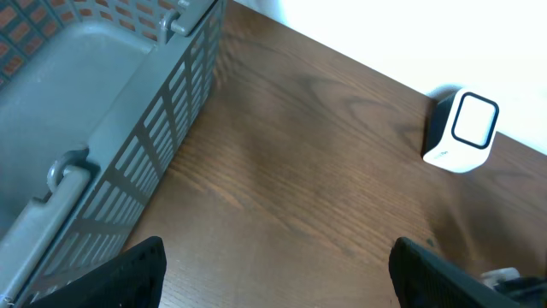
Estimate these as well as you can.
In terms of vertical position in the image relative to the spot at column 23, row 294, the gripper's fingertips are further up.
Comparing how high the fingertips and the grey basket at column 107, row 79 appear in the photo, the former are lower.
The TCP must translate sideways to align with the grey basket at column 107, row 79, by 0.254 meters to the left.
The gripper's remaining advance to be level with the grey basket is 0.350 meters.
